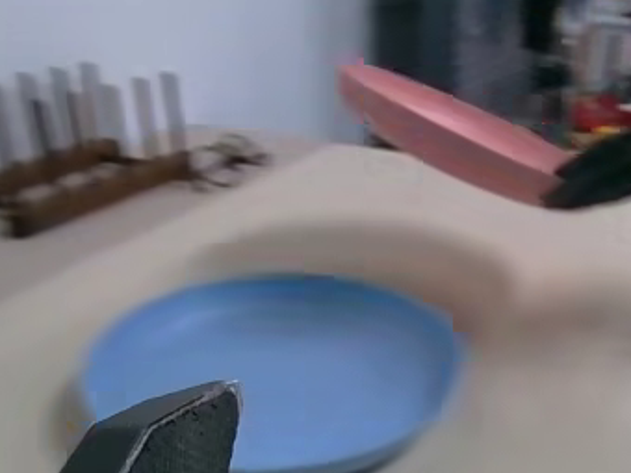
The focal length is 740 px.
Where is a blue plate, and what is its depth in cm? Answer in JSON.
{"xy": [346, 368], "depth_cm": 38.9}
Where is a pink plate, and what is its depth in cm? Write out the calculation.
Pixel: (446, 132)
Edges: (339, 85), (556, 182)
Apparent size = sqrt((556 - 339)**2 + (182 - 85)**2) = 238 px
Physical size ~ 13.6 cm
Depth = focal length * physical size / apparent size = 740 * 13.6 / 238 = 42.3 cm
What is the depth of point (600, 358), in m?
0.421
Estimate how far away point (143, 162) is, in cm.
69.1
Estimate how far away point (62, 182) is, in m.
0.672
